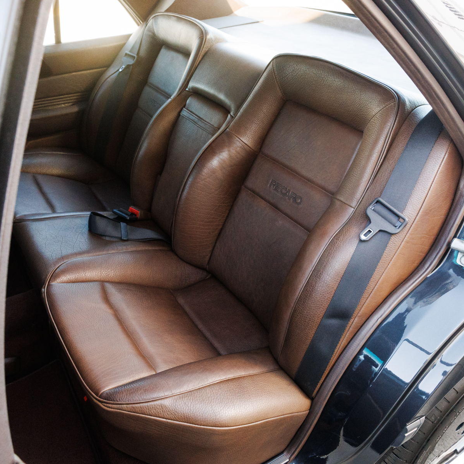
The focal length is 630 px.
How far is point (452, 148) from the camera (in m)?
1.24
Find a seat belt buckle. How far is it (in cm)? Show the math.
Position in the image: (382, 219)
Opposite edges: (360, 232), (400, 213)
Size in the image = √((400 - 360)² + (232 - 213)²) = 44 px
True size ≈ 8.8 cm
Distance from the camera = focal length × true size / size in the image = 630 × 8.8 / 44 = 126.0 cm
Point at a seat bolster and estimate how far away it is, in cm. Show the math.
Position in the image: (392, 259)
Opposite edges: (279, 363), (453, 144)
Size in the image = √((453 - 279)² + (363 - 144)²) = 280 px
True size ≈ 56.9 cm
Distance from the camera = focal length × true size / size in the image = 630 × 56.9 / 280 = 128.0 cm
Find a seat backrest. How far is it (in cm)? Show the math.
Position in the image: (308, 197)
Opposite edges: (249, 308), (372, 80)
Size in the image = √((372 - 249)² + (308 - 80)²) = 259 px
True size ≈ 61.9 cm
Distance from the camera = focal length × true size / size in the image = 630 × 61.9 / 259 = 150.6 cm
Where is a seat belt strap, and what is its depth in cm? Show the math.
Position in the image: (368, 252)
Opposite edges: (303, 389), (435, 114)
Size in the image = √((435 - 303)² + (389 - 114)²) = 305 px
True size ≈ 61.5 cm
Distance from the camera = focal length × true size / size in the image = 630 × 61.5 / 305 = 127.0 cm
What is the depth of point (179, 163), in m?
1.92
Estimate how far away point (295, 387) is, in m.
1.37
